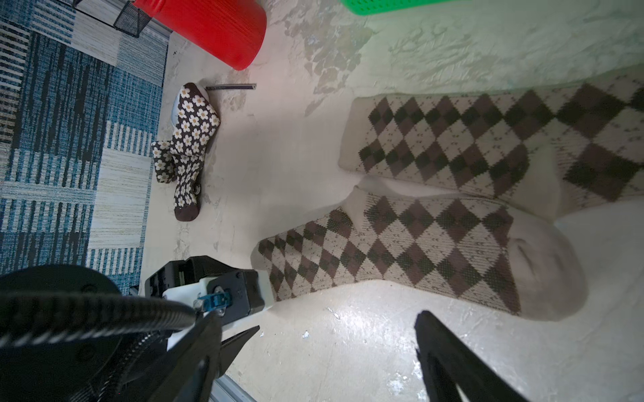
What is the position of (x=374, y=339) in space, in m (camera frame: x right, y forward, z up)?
(0.055, 0.220, -0.127)

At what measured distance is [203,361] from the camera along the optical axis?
3.26 inches

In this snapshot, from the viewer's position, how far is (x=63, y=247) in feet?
1.844

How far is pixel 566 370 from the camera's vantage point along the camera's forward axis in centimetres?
14.5

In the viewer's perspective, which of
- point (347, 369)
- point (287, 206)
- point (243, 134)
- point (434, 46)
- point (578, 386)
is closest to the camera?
point (578, 386)

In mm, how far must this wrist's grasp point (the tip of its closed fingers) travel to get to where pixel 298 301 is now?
199

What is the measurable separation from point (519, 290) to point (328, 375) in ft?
0.646

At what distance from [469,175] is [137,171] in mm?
822

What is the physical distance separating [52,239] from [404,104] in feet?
2.690

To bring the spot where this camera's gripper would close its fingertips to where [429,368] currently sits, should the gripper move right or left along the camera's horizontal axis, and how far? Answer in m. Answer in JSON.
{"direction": "right", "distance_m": 0.042}

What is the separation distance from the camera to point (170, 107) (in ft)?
2.007

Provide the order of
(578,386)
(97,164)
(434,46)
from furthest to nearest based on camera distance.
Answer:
1. (97,164)
2. (434,46)
3. (578,386)

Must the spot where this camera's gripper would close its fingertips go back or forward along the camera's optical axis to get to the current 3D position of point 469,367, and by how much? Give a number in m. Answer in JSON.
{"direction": "back", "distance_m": 0.030}

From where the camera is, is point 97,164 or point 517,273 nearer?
point 517,273

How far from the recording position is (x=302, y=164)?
0.981 ft

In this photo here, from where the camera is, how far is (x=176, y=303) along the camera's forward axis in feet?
0.303

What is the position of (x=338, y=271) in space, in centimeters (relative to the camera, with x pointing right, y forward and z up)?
(2.3, 25.1, -7.5)

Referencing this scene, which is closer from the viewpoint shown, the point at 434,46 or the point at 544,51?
the point at 544,51

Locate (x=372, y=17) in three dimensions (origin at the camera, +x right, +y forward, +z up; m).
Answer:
(0.062, 0.256, 0.192)

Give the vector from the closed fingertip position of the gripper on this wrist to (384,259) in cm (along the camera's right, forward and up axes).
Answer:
(6.5, 12.6, -0.4)

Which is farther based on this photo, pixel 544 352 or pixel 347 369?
pixel 347 369

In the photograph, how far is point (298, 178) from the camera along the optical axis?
11.79 inches

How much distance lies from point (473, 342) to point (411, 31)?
268 mm

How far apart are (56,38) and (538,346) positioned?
979 mm

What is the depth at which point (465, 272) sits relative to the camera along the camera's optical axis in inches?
7.15

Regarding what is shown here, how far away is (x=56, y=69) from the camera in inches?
21.31

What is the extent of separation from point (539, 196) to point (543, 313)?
74mm
